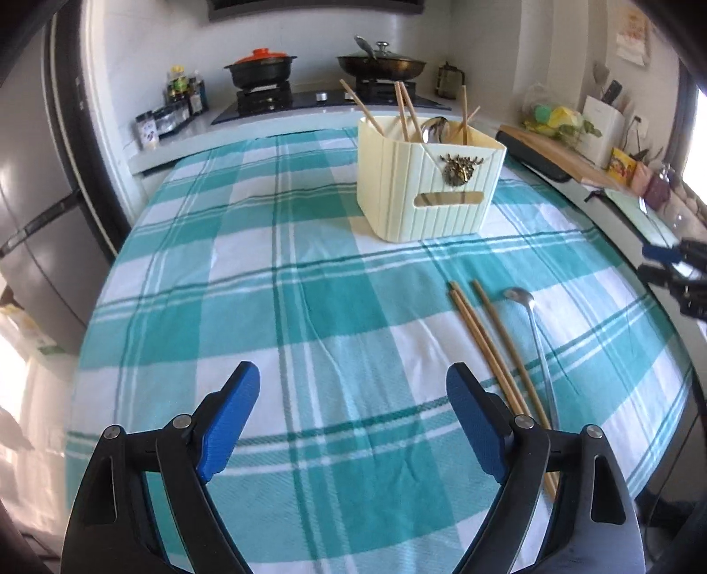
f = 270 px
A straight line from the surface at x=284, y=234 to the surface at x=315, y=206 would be 7 cm long.
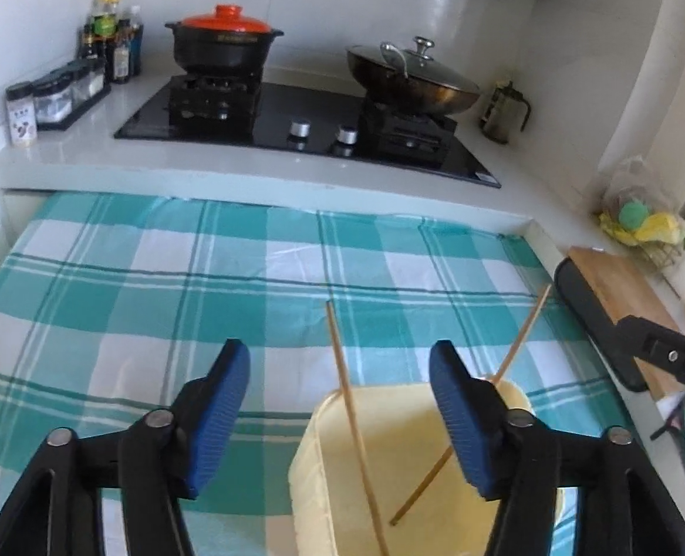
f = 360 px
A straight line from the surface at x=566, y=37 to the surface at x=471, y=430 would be 111 cm long.
